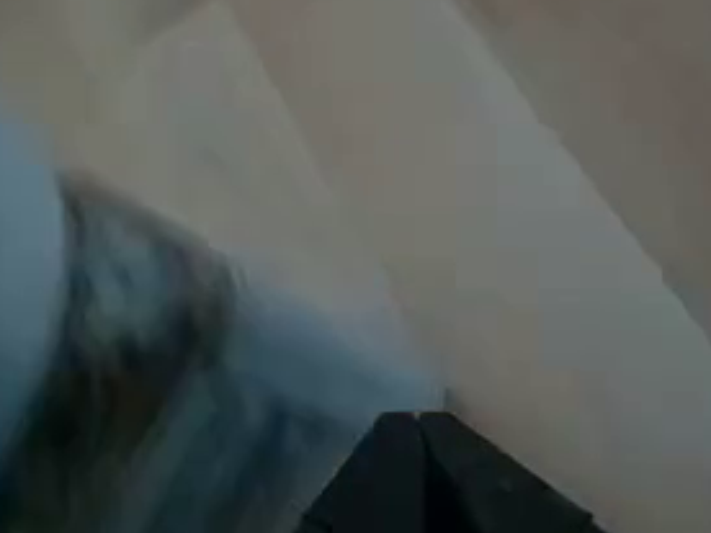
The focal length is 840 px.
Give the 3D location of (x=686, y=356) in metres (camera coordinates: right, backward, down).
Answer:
(0.056, -0.142, 0.015)

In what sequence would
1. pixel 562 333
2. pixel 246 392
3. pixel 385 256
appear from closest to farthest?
pixel 246 392
pixel 562 333
pixel 385 256

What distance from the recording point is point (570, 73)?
0.17 meters

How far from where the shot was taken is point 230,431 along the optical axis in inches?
3.84

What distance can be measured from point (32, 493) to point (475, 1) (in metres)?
0.14

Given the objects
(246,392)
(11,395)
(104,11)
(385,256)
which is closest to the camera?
(11,395)

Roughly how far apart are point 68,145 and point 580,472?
157 millimetres

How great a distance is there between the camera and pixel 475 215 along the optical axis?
16.6 centimetres

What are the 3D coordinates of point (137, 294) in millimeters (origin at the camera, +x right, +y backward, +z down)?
(-21, -81, 3)

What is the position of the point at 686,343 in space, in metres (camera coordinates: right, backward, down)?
(0.056, -0.142, 0.013)

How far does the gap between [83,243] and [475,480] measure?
0.144ft

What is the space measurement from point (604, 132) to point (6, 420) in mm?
125

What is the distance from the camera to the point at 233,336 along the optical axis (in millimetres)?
93

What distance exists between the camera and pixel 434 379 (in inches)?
6.21

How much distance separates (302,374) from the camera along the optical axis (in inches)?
4.21

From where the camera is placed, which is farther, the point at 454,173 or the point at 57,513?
the point at 454,173

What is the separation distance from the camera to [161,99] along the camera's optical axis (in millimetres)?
214

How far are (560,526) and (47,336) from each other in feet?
0.15

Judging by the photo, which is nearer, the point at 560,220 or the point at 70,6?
the point at 560,220

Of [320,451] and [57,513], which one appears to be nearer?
[57,513]

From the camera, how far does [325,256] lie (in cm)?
17.8

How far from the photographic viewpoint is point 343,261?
176 millimetres
